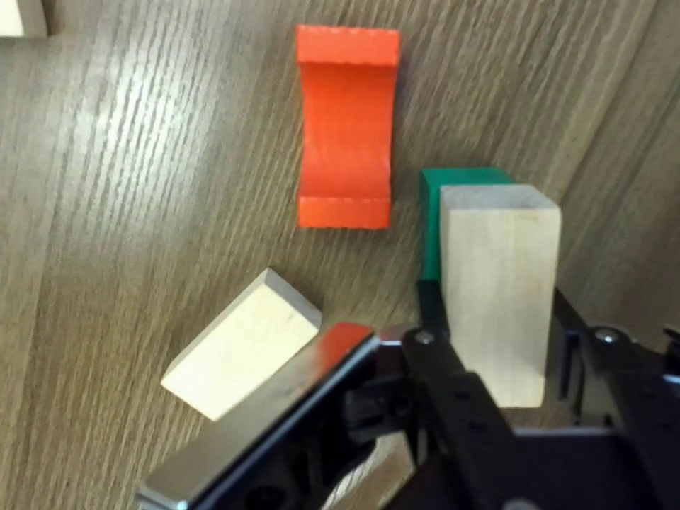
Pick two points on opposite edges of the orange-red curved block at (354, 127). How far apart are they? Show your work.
Real span ~ 2.9 cm
Opposite edges: (304, 127), (391, 127)
Apparent span = 391 - 304 = 87 px
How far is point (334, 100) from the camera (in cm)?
16.9
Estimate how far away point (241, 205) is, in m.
0.193
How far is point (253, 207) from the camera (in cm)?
19.4
